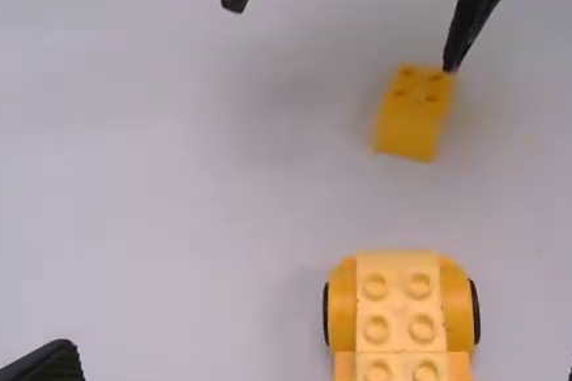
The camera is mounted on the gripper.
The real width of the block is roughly 1.3 in.
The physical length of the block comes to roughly 2.0 in.
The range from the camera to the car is 6.8 in.
